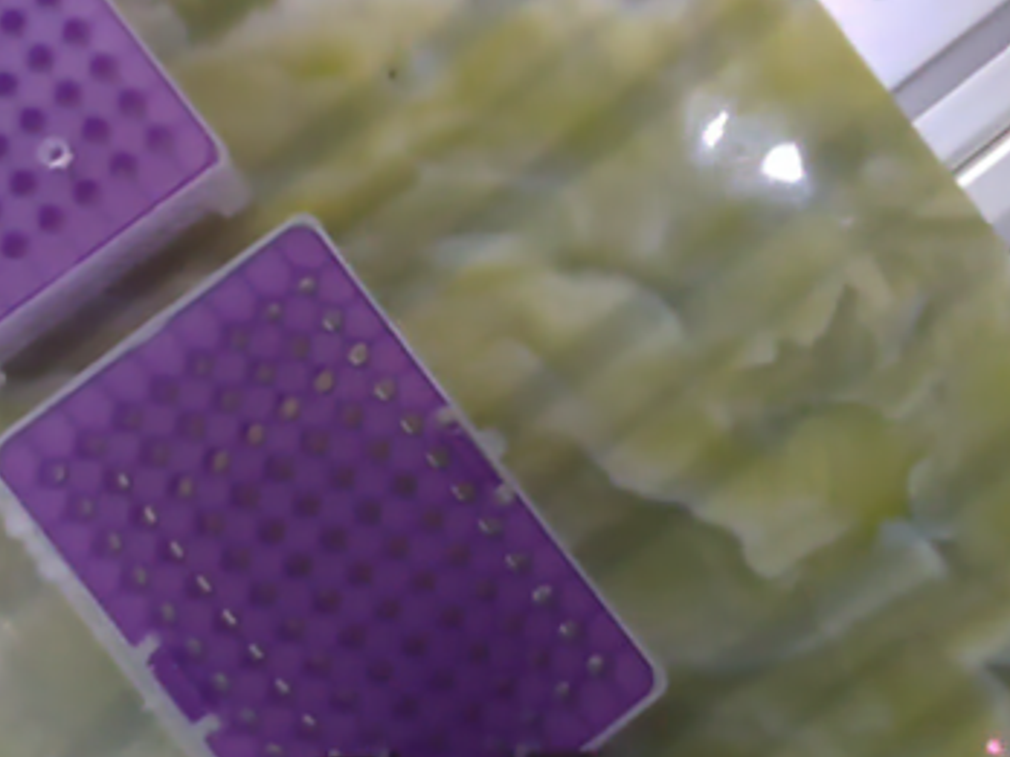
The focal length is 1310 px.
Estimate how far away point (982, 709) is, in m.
0.312
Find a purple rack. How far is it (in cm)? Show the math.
Location: (274, 506)
Edge pixels: (165, 693), (483, 449)
Size in pixels = √((483 - 165)² + (693 - 449)²) = 401 px
Physical size ≈ 7.9 cm
Distance = focal length · physical size / size in pixels = 1310 · 7.9 / 401 = 25.8 cm
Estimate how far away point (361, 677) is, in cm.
25.9
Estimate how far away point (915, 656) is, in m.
0.311
